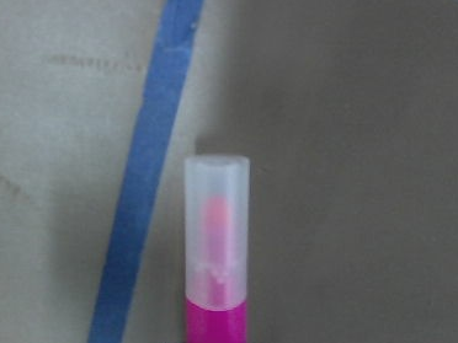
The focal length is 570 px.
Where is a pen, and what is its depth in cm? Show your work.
Position in the image: (214, 180)
Opposite edges: (186, 312), (245, 312)
Size in the image = 245 − 186 = 59 px
Physical size ≈ 1.5 cm
Distance from the camera = focal length × physical size ÷ size in the image = 570 × 1.5 ÷ 59 = 14.5 cm
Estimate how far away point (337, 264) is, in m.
0.17
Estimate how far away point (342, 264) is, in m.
0.17
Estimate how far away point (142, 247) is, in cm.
16.6
